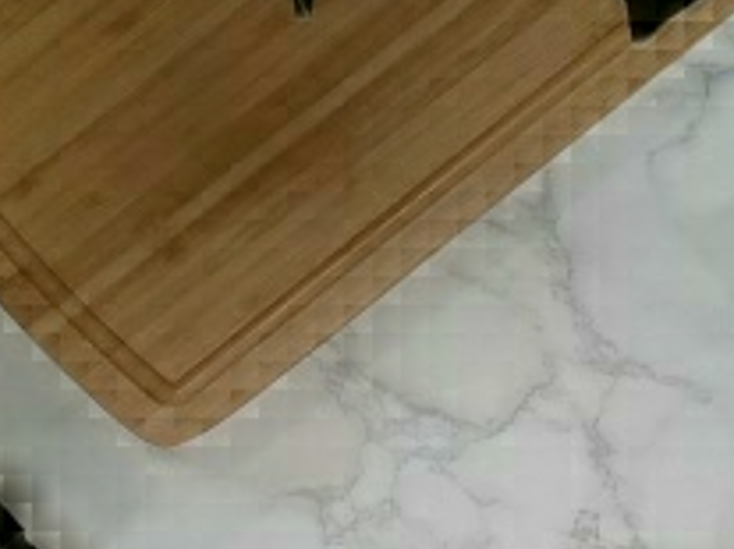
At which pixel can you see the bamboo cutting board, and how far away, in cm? [203, 150], 44.3 centimetres
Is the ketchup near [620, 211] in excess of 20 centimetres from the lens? Not in frame.
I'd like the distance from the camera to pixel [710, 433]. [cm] 45.7 centimetres.
